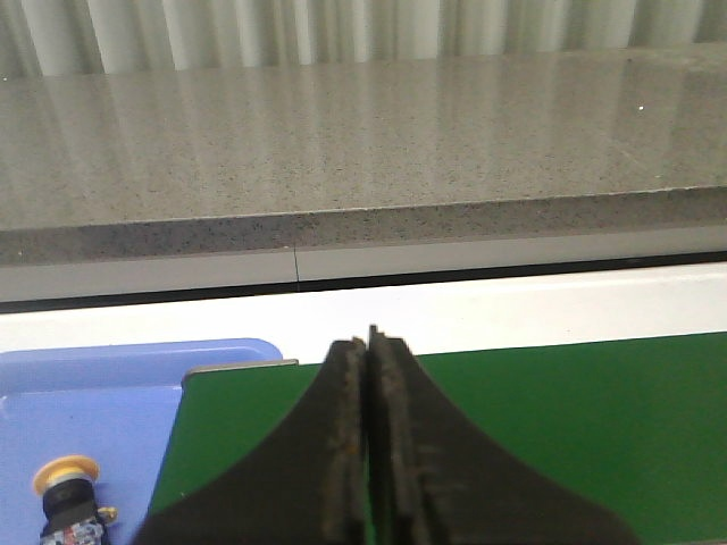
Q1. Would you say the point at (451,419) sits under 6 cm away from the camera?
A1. Nope

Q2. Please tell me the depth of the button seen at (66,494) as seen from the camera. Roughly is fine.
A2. 35 cm

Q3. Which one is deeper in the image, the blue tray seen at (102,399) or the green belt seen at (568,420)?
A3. The blue tray

